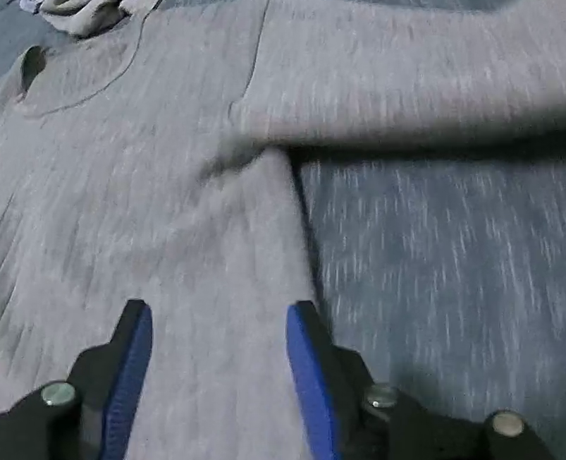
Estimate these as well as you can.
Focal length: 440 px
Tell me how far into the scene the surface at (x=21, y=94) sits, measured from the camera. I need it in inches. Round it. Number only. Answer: 16
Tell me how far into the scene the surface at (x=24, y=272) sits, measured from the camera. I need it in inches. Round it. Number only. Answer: 11
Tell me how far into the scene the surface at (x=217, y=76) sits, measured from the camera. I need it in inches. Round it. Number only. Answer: 12
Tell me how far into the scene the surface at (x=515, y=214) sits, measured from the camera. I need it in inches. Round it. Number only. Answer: 9
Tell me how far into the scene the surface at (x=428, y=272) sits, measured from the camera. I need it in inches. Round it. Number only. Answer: 9
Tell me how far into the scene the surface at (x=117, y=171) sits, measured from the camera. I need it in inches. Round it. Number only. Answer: 12
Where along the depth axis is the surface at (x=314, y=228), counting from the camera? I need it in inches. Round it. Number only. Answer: 10
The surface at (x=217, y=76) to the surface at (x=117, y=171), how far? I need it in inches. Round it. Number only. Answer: 4
